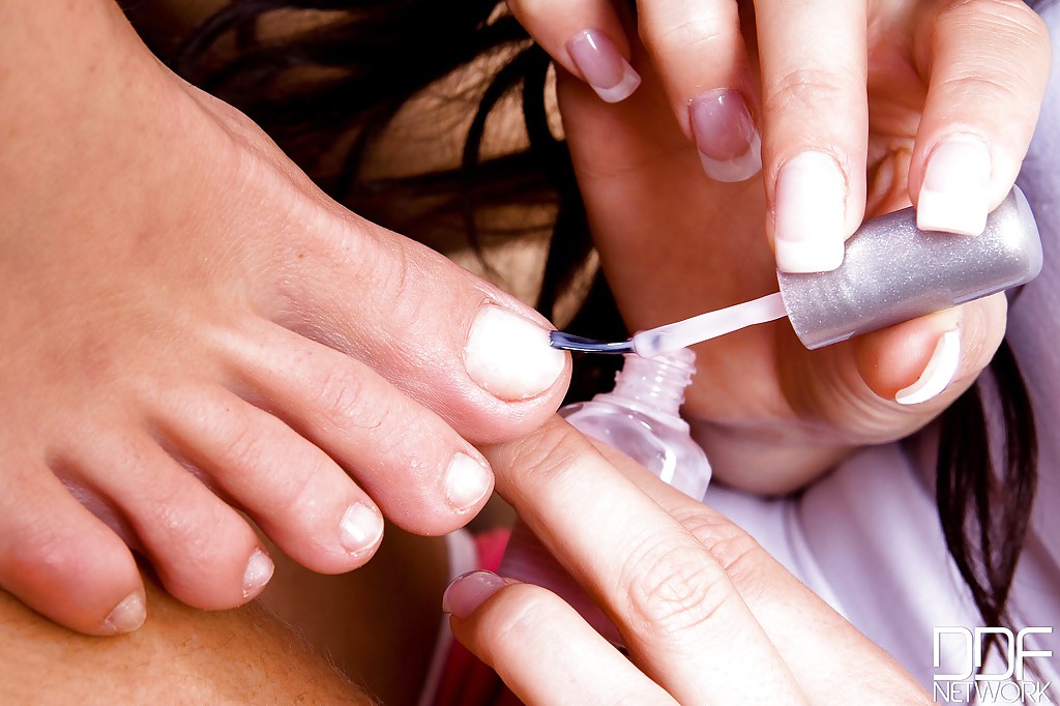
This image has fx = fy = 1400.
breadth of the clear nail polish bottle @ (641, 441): 2.9 cm
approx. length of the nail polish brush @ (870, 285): 6.7 cm
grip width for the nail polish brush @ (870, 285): 1.3 cm
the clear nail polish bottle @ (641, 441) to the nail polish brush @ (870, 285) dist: 6.6 cm
